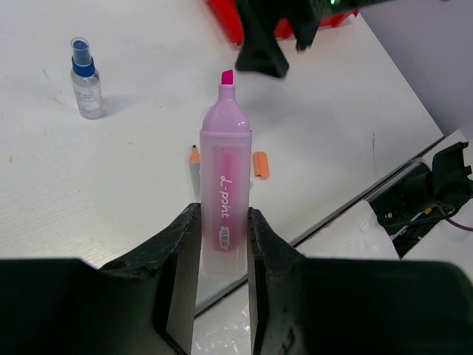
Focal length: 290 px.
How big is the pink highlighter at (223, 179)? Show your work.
Physical span ~ 9.9 cm
Endpoints: (220, 278), (228, 70)
Apparent span = sqrt((228 - 220)**2 + (278 - 70)**2) = 208 px
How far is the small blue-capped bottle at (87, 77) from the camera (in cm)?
32.2
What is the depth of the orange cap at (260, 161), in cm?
48.0
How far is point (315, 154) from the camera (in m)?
0.526
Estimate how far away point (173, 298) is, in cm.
7.9
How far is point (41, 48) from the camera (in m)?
0.412
